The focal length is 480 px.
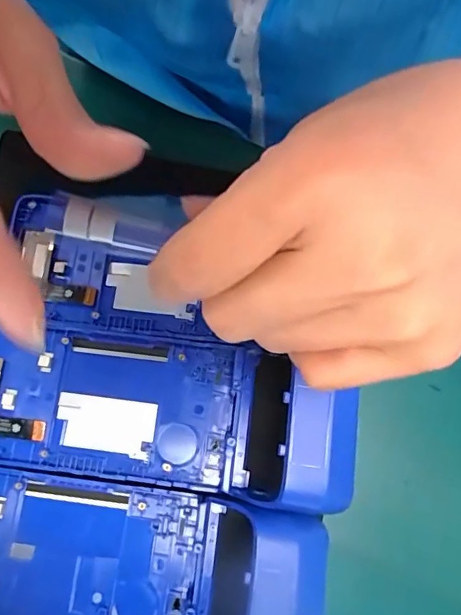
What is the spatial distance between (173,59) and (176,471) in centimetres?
21.2

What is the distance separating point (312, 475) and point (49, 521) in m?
0.148

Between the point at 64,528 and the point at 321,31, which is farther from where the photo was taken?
the point at 64,528

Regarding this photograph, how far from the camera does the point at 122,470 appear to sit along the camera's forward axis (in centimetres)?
26.4

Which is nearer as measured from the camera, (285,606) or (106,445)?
(285,606)

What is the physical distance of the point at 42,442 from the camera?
26.7 centimetres

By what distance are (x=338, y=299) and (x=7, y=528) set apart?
237mm

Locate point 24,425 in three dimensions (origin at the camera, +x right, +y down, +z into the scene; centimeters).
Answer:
(-11.7, 6.7, 26.9)

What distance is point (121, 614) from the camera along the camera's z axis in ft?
0.809

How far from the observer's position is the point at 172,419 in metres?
0.272

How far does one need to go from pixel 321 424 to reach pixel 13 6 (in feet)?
0.652

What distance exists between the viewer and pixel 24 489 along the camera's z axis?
262 mm

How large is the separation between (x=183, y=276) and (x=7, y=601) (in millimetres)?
230

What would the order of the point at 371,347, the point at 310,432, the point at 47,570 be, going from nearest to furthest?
the point at 371,347 < the point at 310,432 < the point at 47,570

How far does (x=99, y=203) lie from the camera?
0.478 feet

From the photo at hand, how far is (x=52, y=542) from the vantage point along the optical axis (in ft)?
0.845

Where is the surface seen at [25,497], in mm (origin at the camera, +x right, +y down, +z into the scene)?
(-114, 106, 262)

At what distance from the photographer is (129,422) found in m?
0.272

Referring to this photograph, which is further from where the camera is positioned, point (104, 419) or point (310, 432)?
point (104, 419)

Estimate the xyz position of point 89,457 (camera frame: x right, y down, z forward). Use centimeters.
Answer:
(-7.9, 8.4, 26.6)

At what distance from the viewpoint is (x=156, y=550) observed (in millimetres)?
255

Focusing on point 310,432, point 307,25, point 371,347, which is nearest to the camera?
point 371,347

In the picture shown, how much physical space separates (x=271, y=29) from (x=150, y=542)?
25.4cm
